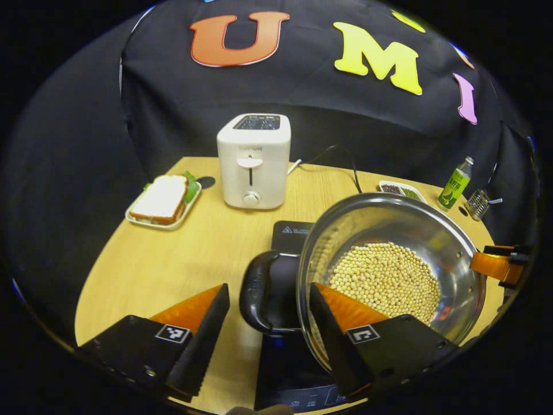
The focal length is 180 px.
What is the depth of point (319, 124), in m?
0.476
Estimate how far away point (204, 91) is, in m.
0.396
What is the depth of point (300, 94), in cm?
41.3
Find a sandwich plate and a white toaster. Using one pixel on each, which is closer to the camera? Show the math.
Sandwich plate: at (174, 225), depth ≈ 27.1 cm
White toaster: at (254, 137), depth ≈ 24.5 cm
Comparison: 24.5 < 27.1
Closer: white toaster
